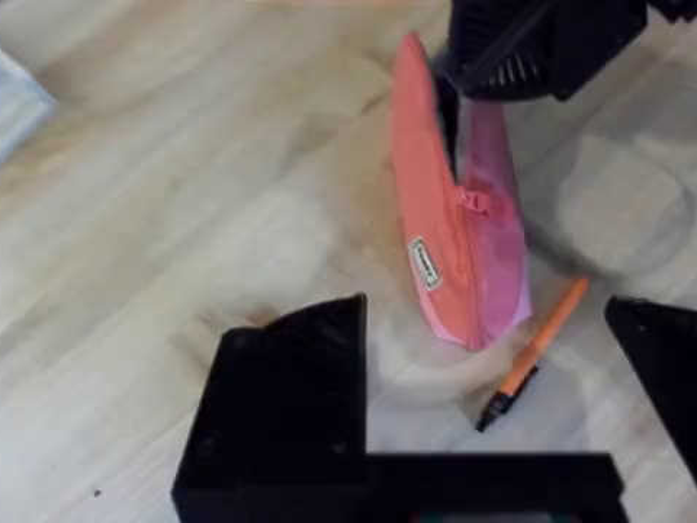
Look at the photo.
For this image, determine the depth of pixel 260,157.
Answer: 0.451 m
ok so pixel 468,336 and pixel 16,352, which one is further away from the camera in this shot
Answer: Pixel 16,352
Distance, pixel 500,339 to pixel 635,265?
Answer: 0.124 m
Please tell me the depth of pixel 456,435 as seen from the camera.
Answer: 0.379 m
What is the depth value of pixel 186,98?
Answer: 0.470 m
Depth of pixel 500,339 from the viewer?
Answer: 0.397 m
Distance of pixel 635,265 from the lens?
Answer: 0.408 m
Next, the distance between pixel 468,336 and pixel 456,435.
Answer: 0.077 m
